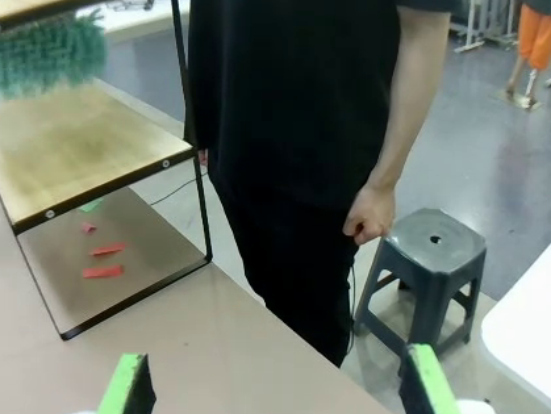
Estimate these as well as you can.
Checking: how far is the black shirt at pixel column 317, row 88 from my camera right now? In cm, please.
About 55.6 centimetres from the camera.
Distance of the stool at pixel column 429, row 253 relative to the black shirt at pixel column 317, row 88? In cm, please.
I get 81.5 centimetres.
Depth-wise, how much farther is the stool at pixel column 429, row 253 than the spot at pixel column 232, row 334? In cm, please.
by 74.7 centimetres
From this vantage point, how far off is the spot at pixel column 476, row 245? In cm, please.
It's 125.3 centimetres away.
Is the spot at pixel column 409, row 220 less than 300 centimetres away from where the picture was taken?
yes
